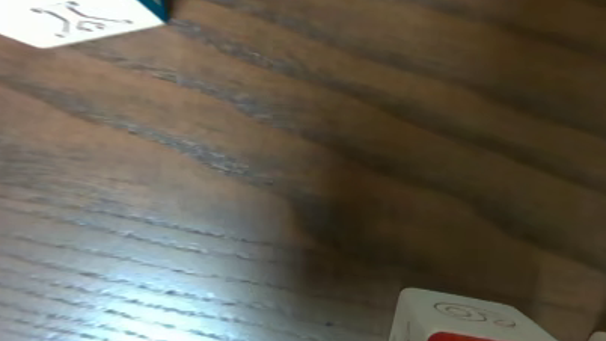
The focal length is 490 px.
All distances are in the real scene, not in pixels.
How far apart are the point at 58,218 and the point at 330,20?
81mm

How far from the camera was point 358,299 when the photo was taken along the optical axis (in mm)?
119

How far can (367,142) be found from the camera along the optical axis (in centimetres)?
11.8

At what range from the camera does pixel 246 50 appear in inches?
4.64

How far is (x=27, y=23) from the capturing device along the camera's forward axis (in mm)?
98

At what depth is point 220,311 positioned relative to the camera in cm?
12.0

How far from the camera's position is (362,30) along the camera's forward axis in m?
0.117

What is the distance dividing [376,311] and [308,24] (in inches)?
2.79

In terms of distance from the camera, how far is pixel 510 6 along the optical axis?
4.57 inches

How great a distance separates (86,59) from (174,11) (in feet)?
0.078

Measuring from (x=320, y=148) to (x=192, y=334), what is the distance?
2.20 inches

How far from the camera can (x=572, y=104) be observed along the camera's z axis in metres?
0.116

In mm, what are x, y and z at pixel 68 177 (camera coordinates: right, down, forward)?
(-57, 2, 120)

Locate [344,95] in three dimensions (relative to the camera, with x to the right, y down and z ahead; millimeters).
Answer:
(10, -18, 118)

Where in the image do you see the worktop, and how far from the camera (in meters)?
(140,251), 0.120 meters
